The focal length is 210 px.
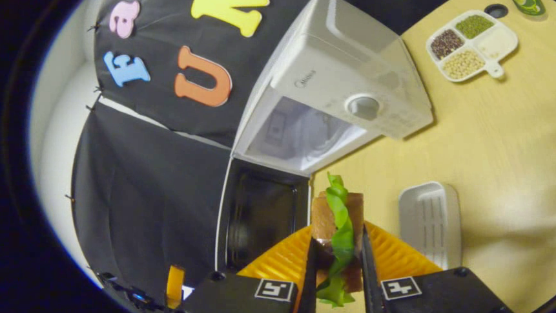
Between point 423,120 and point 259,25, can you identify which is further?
point 259,25

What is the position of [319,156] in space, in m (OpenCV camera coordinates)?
(0.103, 0.001, 0.512)

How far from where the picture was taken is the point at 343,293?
0.10m

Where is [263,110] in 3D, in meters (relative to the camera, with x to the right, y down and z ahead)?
(-0.027, -0.085, 0.337)

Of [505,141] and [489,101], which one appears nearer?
[505,141]

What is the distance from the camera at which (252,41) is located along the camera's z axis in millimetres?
618

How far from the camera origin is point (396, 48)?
275 millimetres

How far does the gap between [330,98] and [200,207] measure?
1.21 m

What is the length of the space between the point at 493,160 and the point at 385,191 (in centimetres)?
20.9

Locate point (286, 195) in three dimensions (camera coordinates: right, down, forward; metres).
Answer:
(0.020, 0.123, 0.567)

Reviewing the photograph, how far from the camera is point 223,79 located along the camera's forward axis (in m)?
0.81

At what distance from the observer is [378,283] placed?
2.65 inches

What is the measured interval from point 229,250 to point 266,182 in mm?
236

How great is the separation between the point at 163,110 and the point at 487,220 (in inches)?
53.65

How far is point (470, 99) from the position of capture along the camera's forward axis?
0.19 m

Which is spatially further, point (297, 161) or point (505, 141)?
point (297, 161)

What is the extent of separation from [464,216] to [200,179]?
113.3 cm

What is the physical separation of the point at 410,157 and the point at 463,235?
0.18 metres

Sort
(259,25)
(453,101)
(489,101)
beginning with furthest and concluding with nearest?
(259,25)
(453,101)
(489,101)

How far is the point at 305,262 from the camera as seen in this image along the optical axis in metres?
0.10

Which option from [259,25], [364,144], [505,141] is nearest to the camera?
[505,141]

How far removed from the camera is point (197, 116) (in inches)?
42.10

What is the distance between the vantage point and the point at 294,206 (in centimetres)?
56.4
